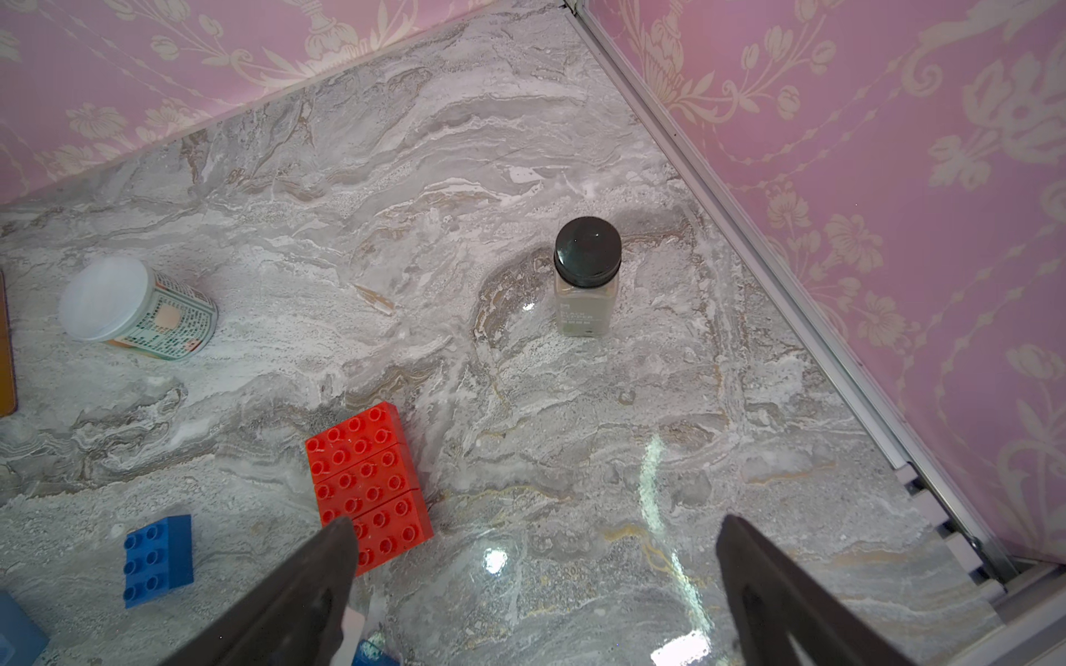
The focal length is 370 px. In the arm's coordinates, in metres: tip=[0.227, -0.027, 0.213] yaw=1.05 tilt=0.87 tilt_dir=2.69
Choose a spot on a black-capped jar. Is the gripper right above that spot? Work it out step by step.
Black-capped jar: pixel (587, 276)
Going straight down, the gripper lands at: (557, 511)
Offset right in the picture ≈ 0.024 m
Offset up in the picture ≈ 0.125 m
Picture right, in the arm's axes = (cos(yaw), sin(yaw)) = (cos(1.05), sin(1.05)) = (0.498, 0.867)
Picture up, in the arm's axes = (-sin(yaw), cos(yaw)) = (-0.867, 0.498)
Move = offset right × picture right + offset up × picture up = 0.024 × (0.498, 0.867) + 0.125 × (-0.867, 0.498) = (-0.096, 0.083) m
Goal = tip + move = (0.227, -0.027) + (-0.096, 0.083) = (0.131, 0.056) m
Length of the move = √((-0.096)² + 0.083²) = 0.127 m
Lined up (within 0.02 m)? 0.127 ≥ 0.02, so no
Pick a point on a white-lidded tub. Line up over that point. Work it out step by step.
White-lidded tub: pixel (132, 304)
Going straight down, the gripper lands at: (557, 511)
Offset right in the picture ≈ -0.325 m
Offset up in the picture ≈ 0.135 m
Picture right, in the arm's axes = (cos(yaw), sin(yaw)) = (cos(1.05), sin(1.05)) = (0.498, 0.867)
Picture up, in the arm's axes = (-sin(yaw), cos(yaw)) = (-0.867, 0.498)
Move = offset right × picture right + offset up × picture up = -0.325 × (0.498, 0.867) + 0.135 × (-0.867, 0.498) = (-0.279, -0.215) m
Goal = tip + move = (0.227, -0.027) + (-0.279, -0.215) = (-0.052, -0.242) m
Length of the move = √((-0.279)² + (-0.215)²) = 0.352 m
Lined up before moving (within 0.02 m)? 0.352 ≥ 0.02, so no
